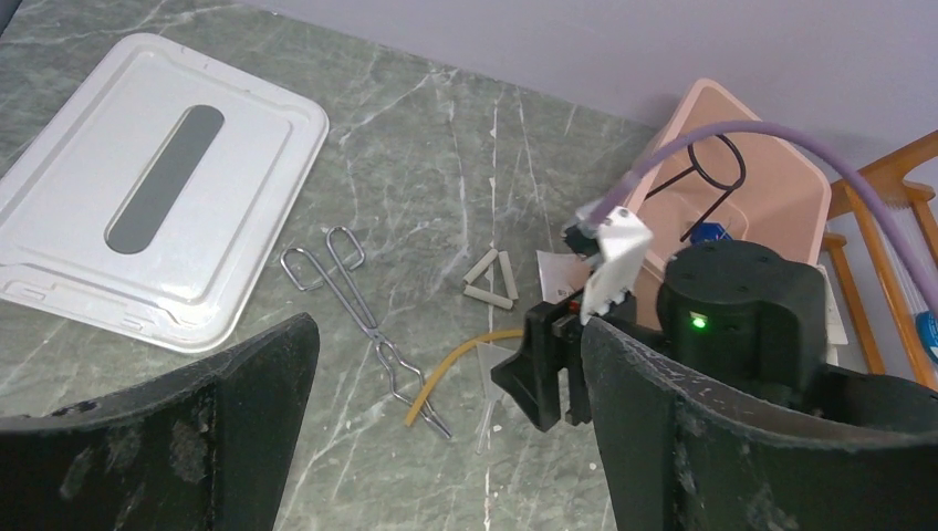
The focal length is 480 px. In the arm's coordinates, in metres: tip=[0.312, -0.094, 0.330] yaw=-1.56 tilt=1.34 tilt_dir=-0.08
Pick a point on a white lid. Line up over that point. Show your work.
White lid: pixel (160, 293)
Going straight down, the gripper lands at: (329, 428)
Gap right in the image ≈ -0.156 m
Gap up in the image ≈ 0.099 m
Image right, in the arm's axes = (cos(yaw), sin(yaw)) = (cos(-1.56), sin(-1.56)) = (0.011, -1.000)
Image up, in the arm's axes = (-sin(yaw), cos(yaw)) = (1.000, 0.011)
Move = gap right × image right + gap up × image up = -0.156 × (0.011, -1.000) + 0.099 × (1.000, 0.011) = (0.097, 0.157) m
Target = tip + move = (0.312, -0.094) + (0.097, 0.157) = (0.409, 0.063) m
Distance to move = √(0.097² + 0.157²) = 0.185 m
Lined up before the move (within 0.02 m)? 0.185 ≥ 0.02, so no
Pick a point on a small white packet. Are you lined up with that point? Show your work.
Small white packet: pixel (561, 268)
Going straight down, the gripper lands at: (329, 428)
Gap right in the image ≈ 0.240 m
Gap up in the image ≈ 0.192 m
Image right, in the arm's axes = (cos(yaw), sin(yaw)) = (cos(-1.56), sin(-1.56)) = (0.011, -1.000)
Image up, in the arm's axes = (-sin(yaw), cos(yaw)) = (1.000, 0.011)
Move = gap right × image right + gap up × image up = 0.240 × (0.011, -1.000) + 0.192 × (1.000, 0.011) = (0.195, -0.238) m
Target = tip + move = (0.312, -0.094) + (0.195, -0.238) = (0.507, -0.332) m
Distance to move = √(0.195² + (-0.238)²) = 0.308 m
Lined up (within 0.02 m)? 0.308 ≥ 0.02, so no
